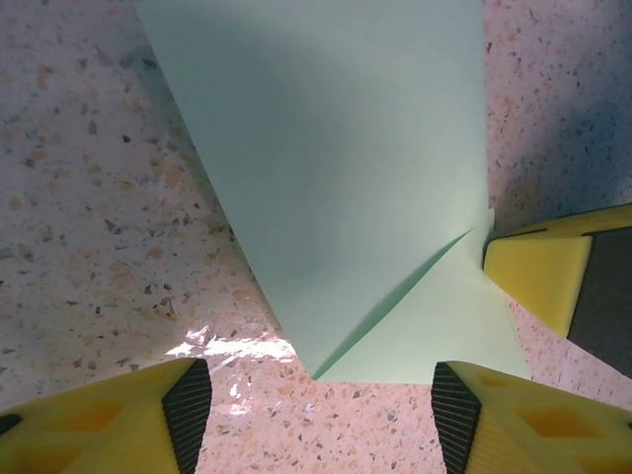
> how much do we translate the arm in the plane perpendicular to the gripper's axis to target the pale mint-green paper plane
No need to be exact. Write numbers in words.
Right by zero centimetres and up by five centimetres.
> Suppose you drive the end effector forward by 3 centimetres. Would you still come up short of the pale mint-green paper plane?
Yes.
